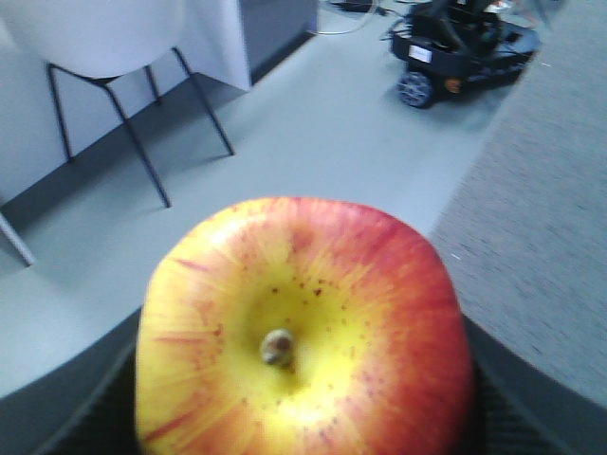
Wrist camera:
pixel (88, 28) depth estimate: 1.24 meters
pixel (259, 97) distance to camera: 2.15 meters
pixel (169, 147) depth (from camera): 1.93 meters
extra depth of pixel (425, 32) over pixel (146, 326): 1.93 meters
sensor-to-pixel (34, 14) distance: 1.19 meters
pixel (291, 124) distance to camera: 2.01 meters
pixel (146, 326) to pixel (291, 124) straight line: 1.97 meters
